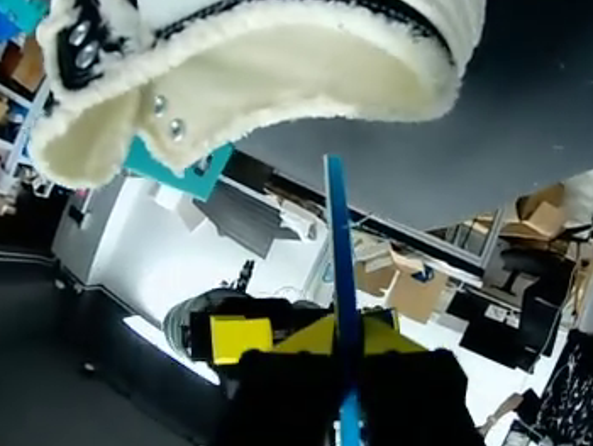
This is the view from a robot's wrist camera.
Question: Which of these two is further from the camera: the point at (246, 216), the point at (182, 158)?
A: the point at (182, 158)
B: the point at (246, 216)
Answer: B

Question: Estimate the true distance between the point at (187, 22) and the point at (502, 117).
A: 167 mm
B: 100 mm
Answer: A

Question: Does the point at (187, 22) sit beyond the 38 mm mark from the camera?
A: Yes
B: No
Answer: A

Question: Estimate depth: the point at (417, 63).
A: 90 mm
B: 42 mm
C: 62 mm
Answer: A

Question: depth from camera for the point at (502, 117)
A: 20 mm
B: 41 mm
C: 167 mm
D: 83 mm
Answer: C

